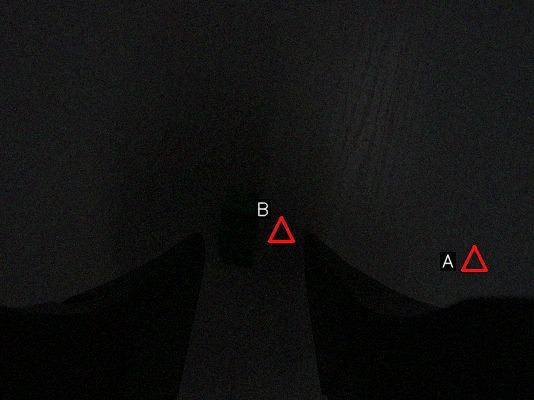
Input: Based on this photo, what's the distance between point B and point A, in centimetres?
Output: 9.1
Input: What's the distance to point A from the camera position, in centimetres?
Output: 15.1
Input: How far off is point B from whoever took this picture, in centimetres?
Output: 15.5
